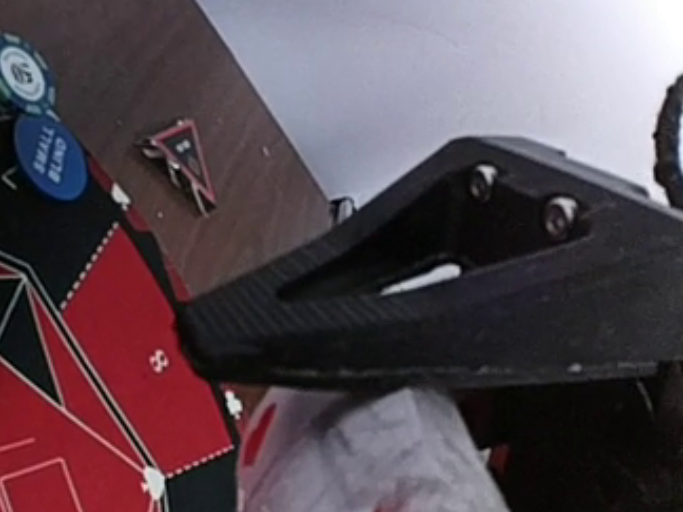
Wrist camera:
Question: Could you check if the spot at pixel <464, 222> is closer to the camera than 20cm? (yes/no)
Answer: Yes

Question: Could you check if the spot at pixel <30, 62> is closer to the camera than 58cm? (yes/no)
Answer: Yes

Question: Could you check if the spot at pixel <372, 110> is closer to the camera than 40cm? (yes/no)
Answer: No

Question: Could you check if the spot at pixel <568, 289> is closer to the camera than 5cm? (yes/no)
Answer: No

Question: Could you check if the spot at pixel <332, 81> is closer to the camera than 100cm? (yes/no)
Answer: Yes

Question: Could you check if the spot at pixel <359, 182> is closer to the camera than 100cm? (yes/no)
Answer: Yes

